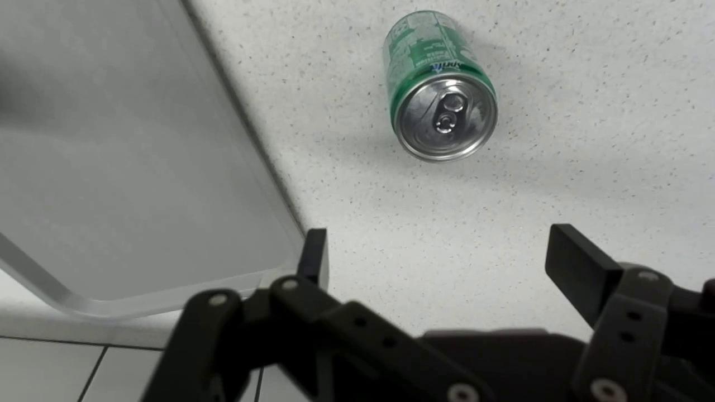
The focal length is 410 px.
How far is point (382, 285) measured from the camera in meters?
0.463

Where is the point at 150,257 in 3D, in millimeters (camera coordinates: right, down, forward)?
(-219, 63, 424)

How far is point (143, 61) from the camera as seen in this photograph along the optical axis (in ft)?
0.959

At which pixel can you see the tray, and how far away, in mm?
[139, 167], 351 mm

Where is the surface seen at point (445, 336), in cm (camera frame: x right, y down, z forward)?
(1.9, 3.2, 9.3)

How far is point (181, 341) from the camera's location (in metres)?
0.090

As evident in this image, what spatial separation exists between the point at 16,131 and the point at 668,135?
535 millimetres

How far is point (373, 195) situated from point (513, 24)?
0.588 feet

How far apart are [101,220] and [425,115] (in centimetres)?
33.9

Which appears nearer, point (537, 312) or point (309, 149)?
point (309, 149)

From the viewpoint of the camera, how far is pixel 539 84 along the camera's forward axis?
12.28 inches

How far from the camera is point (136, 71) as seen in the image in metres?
0.297

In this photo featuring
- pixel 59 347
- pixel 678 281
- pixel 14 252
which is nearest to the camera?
pixel 14 252

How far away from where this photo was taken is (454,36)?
0.779 feet

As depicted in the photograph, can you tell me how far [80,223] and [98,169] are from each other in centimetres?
7.5

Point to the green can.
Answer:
(433, 83)

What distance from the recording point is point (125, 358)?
0.523 meters

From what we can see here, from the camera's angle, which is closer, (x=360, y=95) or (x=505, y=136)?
(x=360, y=95)

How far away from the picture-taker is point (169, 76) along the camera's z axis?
0.301 meters
